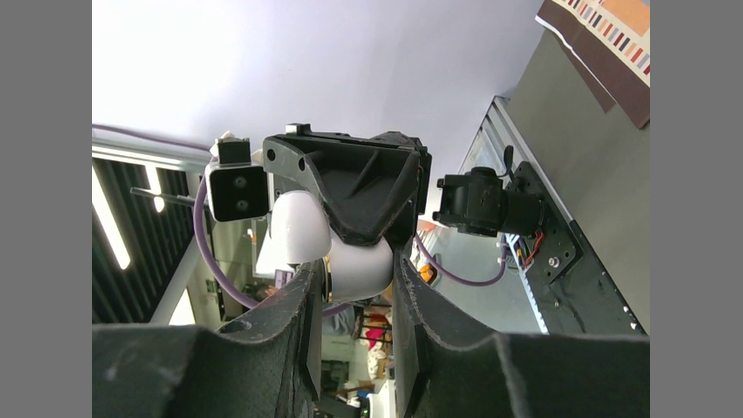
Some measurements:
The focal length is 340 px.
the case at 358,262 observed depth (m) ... 0.13
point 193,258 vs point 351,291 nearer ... point 351,291
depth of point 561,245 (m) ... 0.43
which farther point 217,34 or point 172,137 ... point 172,137
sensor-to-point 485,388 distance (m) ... 0.04
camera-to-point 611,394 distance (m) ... 0.03
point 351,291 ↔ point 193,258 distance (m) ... 4.42
